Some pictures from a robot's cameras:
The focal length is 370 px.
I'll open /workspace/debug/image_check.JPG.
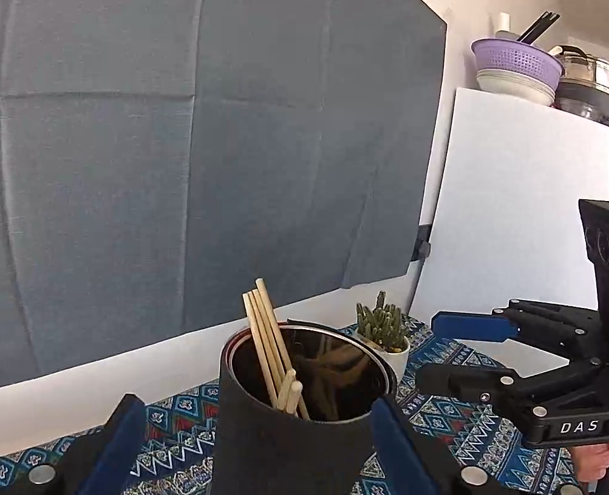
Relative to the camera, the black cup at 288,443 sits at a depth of seventeen centimetres.
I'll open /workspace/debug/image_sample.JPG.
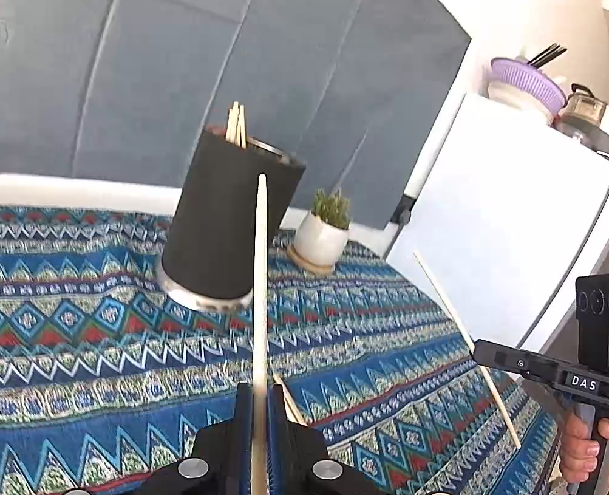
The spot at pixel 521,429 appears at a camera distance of forty-two centimetres.
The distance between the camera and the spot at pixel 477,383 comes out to forty-eight centimetres.
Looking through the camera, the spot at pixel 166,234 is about forty-seven centimetres away.
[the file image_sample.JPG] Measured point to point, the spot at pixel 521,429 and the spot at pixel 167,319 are forty-nine centimetres apart.
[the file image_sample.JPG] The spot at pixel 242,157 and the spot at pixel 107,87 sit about thirty-one centimetres from each other.
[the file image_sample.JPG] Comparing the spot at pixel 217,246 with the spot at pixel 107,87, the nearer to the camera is the spot at pixel 217,246.
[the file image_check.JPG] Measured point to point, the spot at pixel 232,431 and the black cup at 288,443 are four centimetres apart.
